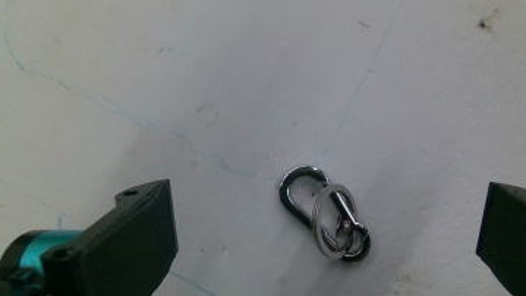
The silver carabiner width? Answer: 2.4 centimeters
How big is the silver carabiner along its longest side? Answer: 5.0 centimeters
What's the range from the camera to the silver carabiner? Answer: 14.1 centimeters
